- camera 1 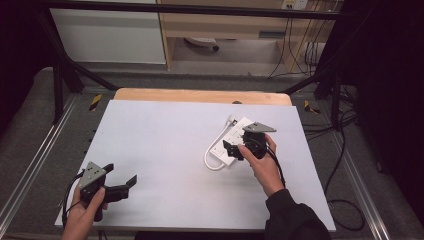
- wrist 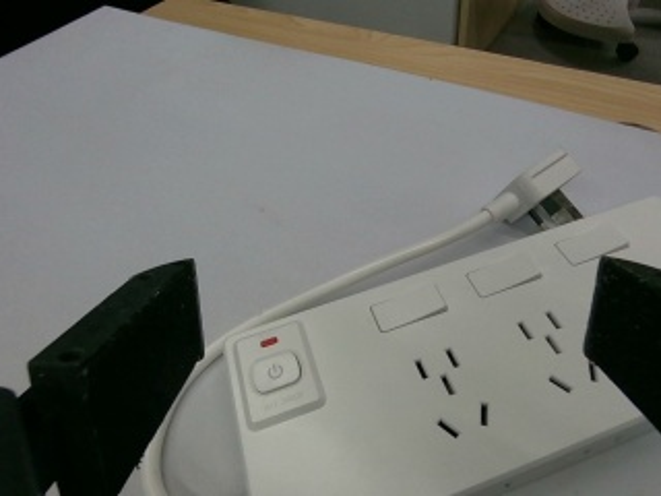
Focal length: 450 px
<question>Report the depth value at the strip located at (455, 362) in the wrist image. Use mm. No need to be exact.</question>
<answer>165 millimetres from the camera.</answer>
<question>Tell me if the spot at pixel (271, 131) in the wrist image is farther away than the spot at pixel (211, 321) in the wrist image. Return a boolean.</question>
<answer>True</answer>
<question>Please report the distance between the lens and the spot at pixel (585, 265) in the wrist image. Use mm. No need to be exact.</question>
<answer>That's 186 millimetres.</answer>
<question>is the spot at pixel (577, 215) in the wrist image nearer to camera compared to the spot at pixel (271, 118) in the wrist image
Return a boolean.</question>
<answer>True</answer>
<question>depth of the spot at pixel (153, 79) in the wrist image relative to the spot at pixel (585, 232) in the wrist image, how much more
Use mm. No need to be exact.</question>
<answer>Roughly 198 millimetres farther from the camera.</answer>
